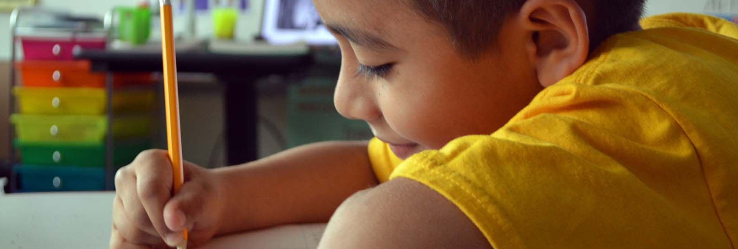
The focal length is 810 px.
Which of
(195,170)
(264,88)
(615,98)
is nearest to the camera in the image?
(615,98)

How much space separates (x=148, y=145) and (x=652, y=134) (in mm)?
2928

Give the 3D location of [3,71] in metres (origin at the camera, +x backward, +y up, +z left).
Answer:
(-3.03, 0.20, 1.39)

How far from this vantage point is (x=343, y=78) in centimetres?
52

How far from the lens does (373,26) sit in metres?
0.46

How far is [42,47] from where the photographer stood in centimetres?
283

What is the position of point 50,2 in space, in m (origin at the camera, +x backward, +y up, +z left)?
(-3.31, 0.51, 1.32)

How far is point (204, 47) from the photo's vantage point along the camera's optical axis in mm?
2638

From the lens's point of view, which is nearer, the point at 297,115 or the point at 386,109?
the point at 386,109

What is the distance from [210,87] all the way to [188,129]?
20 centimetres

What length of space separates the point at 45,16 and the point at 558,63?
304 centimetres

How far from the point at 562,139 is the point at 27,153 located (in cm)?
281

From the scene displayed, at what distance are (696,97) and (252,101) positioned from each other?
89.6 inches

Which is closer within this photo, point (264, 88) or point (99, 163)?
point (99, 163)

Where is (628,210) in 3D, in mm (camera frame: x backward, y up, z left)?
(-331, -34, -105)

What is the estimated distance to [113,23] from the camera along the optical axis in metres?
3.00

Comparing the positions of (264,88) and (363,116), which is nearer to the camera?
(363,116)

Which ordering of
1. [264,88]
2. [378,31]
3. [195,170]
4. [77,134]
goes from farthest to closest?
[264,88] > [77,134] > [195,170] > [378,31]

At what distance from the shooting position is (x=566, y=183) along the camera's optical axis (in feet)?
1.05

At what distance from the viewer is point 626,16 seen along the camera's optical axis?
504 mm

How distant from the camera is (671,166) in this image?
35cm

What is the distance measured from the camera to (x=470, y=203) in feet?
1.02

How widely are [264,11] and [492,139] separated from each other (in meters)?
2.89
